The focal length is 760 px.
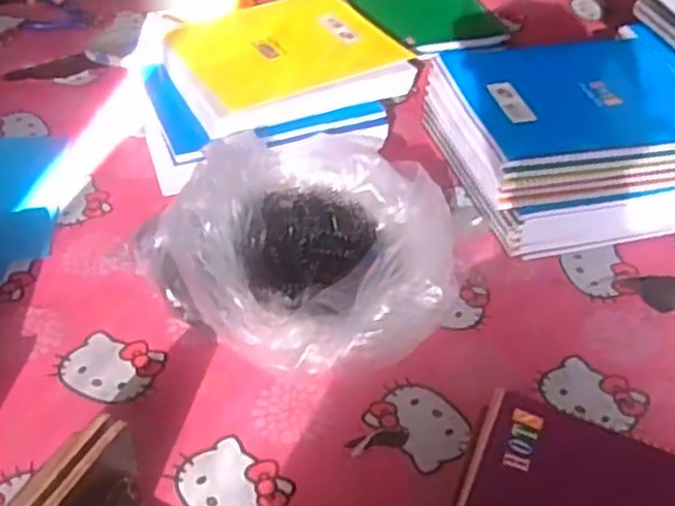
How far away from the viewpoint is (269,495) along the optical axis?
1.951 ft

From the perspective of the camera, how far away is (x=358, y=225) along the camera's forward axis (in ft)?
2.533

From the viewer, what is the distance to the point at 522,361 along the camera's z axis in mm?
709

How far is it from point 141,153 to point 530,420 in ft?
1.880

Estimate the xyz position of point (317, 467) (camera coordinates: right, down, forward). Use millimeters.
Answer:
(-17, 171, 615)

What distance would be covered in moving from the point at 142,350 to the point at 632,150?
0.509 meters

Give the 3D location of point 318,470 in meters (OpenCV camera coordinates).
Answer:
(-0.016, 0.173, 0.614)

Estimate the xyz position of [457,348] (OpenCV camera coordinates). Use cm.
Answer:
(11.0, 8.8, 71.7)

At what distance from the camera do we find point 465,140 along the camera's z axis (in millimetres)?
808

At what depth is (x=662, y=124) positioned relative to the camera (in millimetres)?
799

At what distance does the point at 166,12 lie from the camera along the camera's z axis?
3.676 ft

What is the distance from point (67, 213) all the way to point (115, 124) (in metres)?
0.165

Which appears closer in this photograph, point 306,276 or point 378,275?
point 378,275

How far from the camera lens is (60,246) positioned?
0.777m

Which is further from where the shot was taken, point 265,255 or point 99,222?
point 99,222

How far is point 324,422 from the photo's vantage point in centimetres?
64.3

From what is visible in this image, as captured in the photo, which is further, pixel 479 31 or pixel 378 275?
pixel 479 31

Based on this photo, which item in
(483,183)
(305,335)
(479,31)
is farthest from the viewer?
(479,31)

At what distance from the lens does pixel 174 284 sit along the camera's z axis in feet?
2.294

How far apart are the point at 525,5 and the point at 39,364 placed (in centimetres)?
94.2

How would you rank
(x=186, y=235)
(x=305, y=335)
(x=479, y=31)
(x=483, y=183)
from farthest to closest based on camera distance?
(x=479, y=31)
(x=483, y=183)
(x=186, y=235)
(x=305, y=335)

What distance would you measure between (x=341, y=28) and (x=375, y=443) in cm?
55.7

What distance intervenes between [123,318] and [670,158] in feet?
1.837
